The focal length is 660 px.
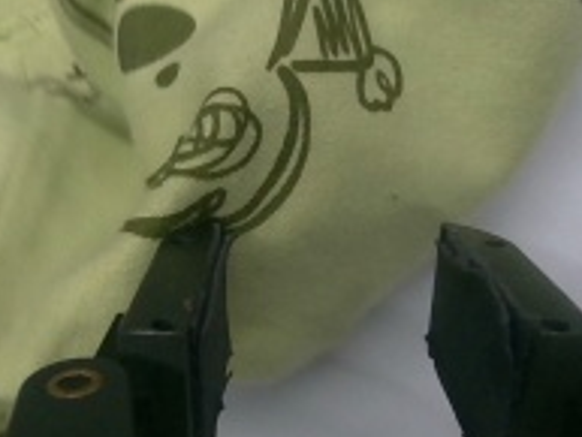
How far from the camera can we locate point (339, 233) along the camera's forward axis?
0.115 meters

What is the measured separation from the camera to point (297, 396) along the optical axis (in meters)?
0.145

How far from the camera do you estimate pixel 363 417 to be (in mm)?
142

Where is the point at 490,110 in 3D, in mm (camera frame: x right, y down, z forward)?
(36, -20, 121)

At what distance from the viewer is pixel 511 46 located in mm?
117

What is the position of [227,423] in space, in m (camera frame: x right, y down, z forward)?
(-0.014, 0.046, 0.144)

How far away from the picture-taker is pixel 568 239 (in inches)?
5.90

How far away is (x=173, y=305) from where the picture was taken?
7.9 centimetres

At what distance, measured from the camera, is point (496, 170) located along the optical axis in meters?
0.127

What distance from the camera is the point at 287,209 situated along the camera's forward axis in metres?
0.109

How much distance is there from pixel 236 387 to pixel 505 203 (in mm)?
75

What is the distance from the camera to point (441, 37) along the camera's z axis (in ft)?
0.379

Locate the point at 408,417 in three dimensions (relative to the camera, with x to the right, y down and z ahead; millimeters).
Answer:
(26, 43, 141)
